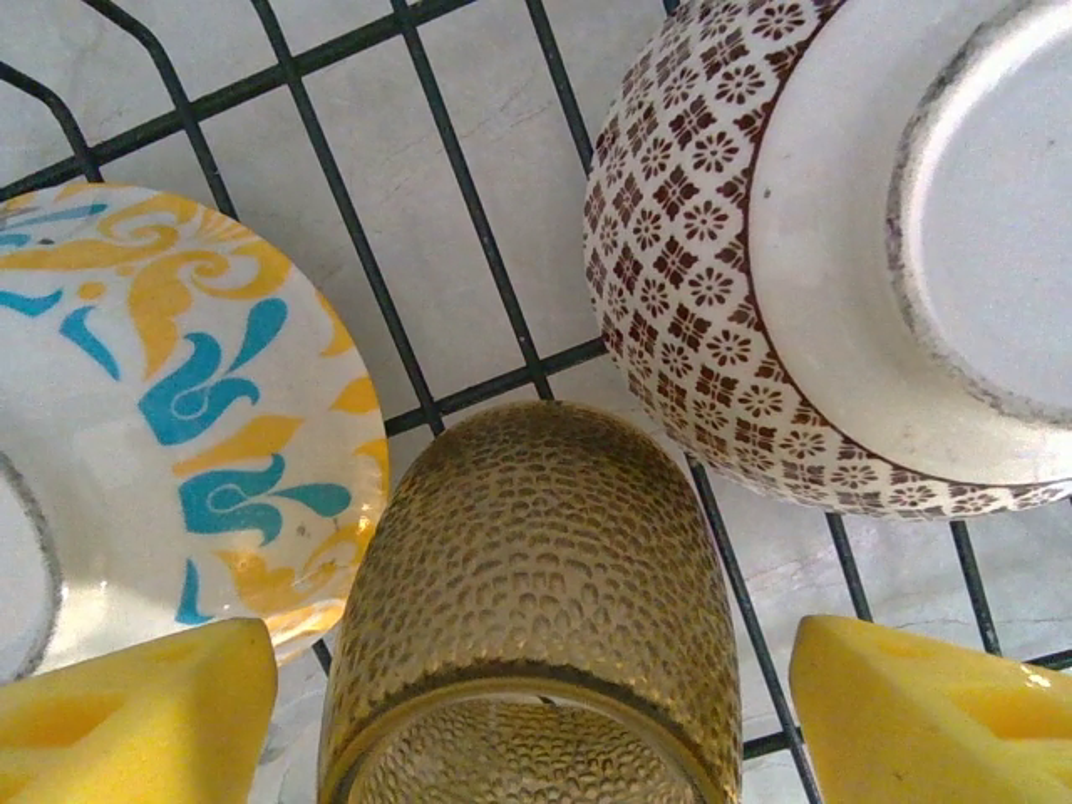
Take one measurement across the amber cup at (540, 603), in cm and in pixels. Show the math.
Real size ≈ 5.7 cm
Opposite edges: (349, 603), (726, 603)
Apparent size = 726 - 349 = 377 px
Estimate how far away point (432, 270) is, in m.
0.166
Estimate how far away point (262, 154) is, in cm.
16.3
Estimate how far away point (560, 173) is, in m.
0.160
